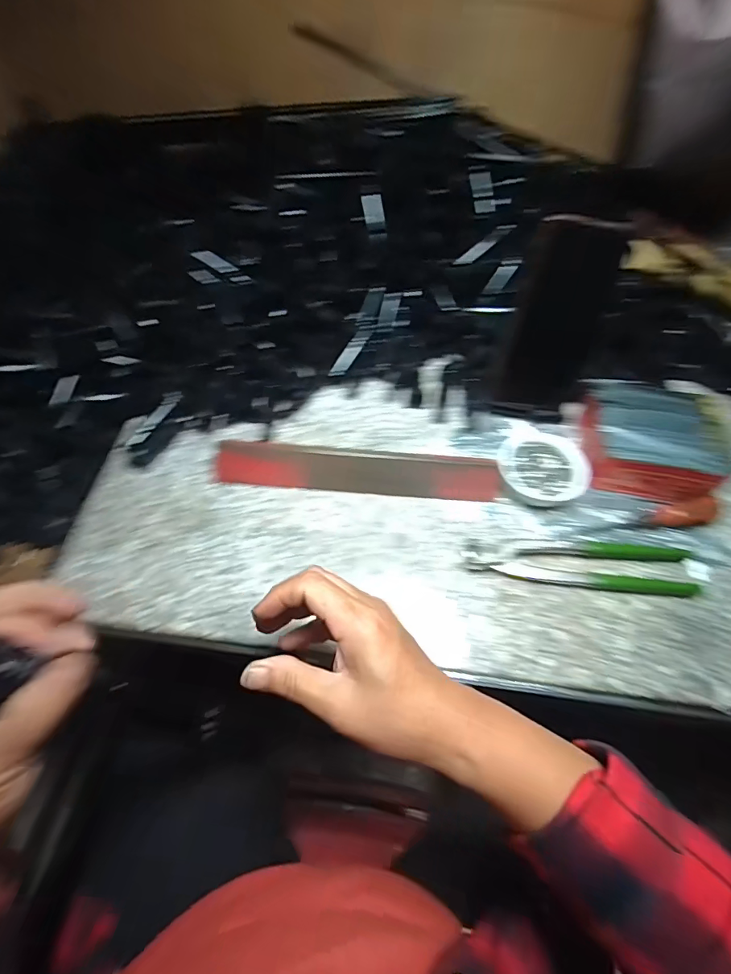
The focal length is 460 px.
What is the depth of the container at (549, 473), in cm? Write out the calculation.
Endpoints: (497, 469), (590, 469)
Actual span ≈ 8.7 cm
Apparent span = 590 - 497 = 93 px
Depth = focal length * actual span / apparent span = 460 * 8.7 / 93 = 43.0 cm
